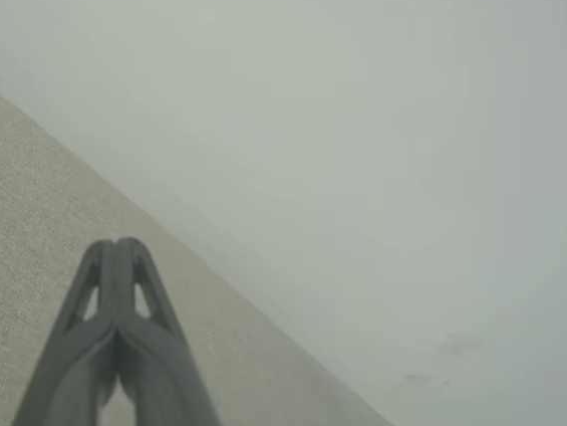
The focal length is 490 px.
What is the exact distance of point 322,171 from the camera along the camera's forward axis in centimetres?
68.1

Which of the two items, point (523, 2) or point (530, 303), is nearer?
point (523, 2)

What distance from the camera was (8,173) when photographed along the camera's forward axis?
0.958ft

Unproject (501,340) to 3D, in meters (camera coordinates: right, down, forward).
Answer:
(0.350, 0.210, 0.933)

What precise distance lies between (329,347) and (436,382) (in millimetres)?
225

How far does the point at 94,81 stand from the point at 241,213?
0.872ft

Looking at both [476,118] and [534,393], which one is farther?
[534,393]

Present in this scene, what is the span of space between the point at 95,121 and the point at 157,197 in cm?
13.4

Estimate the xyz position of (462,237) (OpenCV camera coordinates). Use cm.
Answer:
(24.4, 3.4, 79.0)

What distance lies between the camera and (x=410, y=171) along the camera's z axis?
708mm

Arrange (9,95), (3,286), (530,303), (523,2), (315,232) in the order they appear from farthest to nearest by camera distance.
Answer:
(530,303), (315,232), (523,2), (9,95), (3,286)

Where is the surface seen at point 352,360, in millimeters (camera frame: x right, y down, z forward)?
(114, 251, 905)

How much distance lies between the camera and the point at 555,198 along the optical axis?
2.559ft

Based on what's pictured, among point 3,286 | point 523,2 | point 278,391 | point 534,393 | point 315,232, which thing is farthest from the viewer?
point 534,393

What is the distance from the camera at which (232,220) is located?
69.5cm

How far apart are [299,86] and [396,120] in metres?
0.131

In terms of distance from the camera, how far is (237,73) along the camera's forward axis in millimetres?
582

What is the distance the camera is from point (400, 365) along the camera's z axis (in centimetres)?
93.2

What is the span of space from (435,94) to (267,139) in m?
0.200

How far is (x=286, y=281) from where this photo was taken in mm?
777

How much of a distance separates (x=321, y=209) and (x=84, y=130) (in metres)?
0.336

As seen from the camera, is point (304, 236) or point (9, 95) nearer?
point (9, 95)

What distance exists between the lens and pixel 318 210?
0.714 meters
